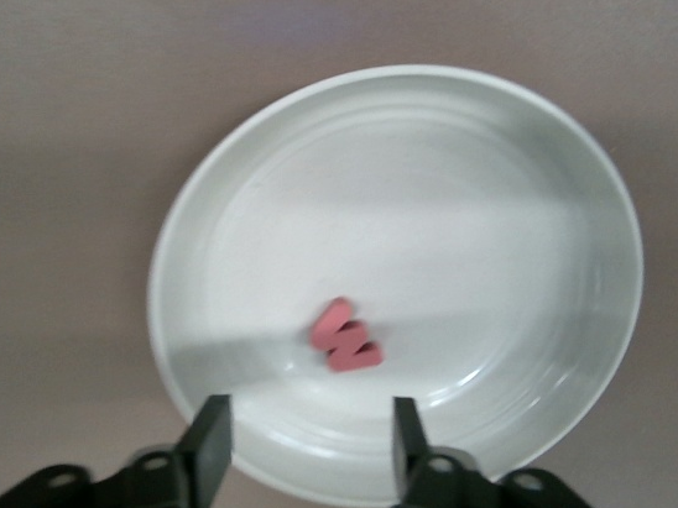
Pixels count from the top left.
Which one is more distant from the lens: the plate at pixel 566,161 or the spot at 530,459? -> the spot at 530,459
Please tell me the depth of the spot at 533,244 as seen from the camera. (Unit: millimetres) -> Close to 207 mm.
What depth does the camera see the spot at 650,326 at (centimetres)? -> It's about 23.1 cm away.
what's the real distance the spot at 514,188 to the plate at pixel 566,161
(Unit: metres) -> I get 0.022 m.
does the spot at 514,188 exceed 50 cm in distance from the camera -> No
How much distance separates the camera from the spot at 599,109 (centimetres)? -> Approximately 19.3 cm.
